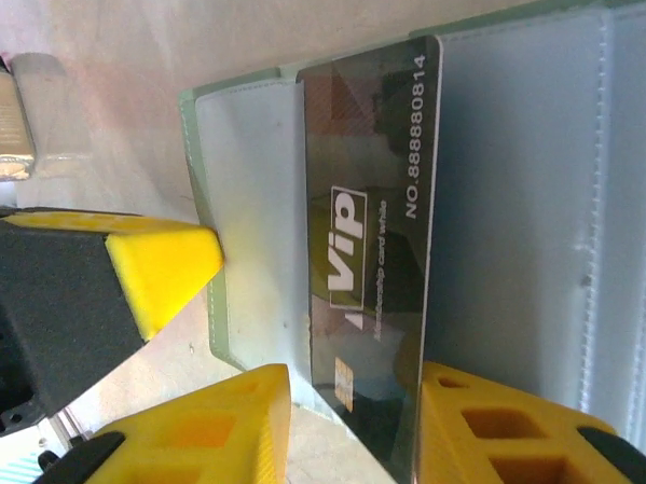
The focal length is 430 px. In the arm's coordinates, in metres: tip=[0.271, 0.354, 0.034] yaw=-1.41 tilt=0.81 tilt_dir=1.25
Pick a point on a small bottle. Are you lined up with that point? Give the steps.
Small bottle: pixel (17, 155)
Going straight down, the gripper lands at: (355, 382)
Gap right in the image ~ -0.361 m
Gap up in the image ~ 0.068 m
Image right, in the arm's axes = (cos(yaw), sin(yaw)) = (cos(-1.41), sin(-1.41)) = (0.160, -0.987)
Image up, in the arm's axes = (-sin(yaw), cos(yaw)) = (0.987, 0.160)
Move = gap right * image right + gap up * image up = -0.361 * (0.160, -0.987) + 0.068 * (0.987, 0.160) = (0.009, 0.367) m
New position = tip + move = (0.271, 0.354) + (0.009, 0.367) = (0.280, 0.721) m
Length of the move = sqrt(0.009**2 + 0.367**2) = 0.367 m
Lined up (within 0.02 m)? 0.367 >= 0.02, so no
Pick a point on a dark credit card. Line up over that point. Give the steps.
Dark credit card: pixel (370, 101)
Going straight down, the gripper lands at: (355, 382)
Gap right in the image ~ 0.009 m
Gap up in the image ~ 0.059 m
Image right, in the arm's axes = (cos(yaw), sin(yaw)) = (cos(-1.41), sin(-1.41)) = (0.160, -0.987)
Image up, in the arm's axes = (-sin(yaw), cos(yaw)) = (0.987, 0.160)
Move = gap right * image right + gap up * image up = 0.009 * (0.160, -0.987) + 0.059 * (0.987, 0.160) = (0.060, 0.001) m
New position = tip + move = (0.271, 0.354) + (0.060, 0.001) = (0.331, 0.355) m
Length of the move = sqrt(0.060**2 + 0.001**2) = 0.060 m
Lined up before the move (within 0.02 m)? 0.060 >= 0.02, so no
